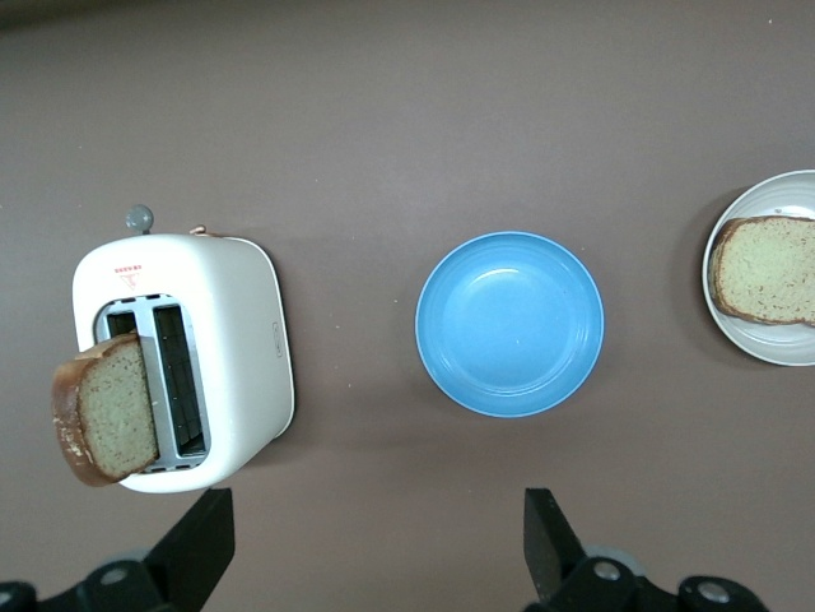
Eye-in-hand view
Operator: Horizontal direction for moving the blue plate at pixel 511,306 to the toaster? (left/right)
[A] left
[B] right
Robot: [A]
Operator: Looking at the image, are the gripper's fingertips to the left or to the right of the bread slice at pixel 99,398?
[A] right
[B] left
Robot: [A]
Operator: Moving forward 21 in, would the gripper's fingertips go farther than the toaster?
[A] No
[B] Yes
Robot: [B]
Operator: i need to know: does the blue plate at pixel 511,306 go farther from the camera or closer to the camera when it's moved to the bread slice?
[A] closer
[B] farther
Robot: [A]
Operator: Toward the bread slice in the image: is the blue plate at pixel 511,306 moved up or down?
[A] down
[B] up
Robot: [A]
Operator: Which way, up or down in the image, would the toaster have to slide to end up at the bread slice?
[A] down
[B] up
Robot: [A]
